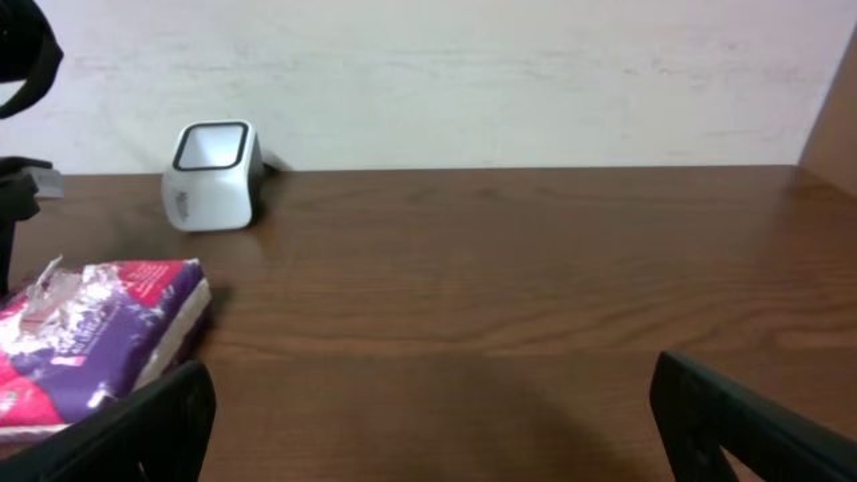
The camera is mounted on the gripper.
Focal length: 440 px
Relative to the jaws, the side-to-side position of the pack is 19.6 cm to the left.
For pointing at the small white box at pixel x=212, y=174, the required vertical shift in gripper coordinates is down.
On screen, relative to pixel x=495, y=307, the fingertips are lower.
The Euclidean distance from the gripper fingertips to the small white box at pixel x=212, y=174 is 43.0 cm.
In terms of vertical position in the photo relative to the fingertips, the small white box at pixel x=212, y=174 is further up.
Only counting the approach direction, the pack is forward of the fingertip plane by 13.2 cm.
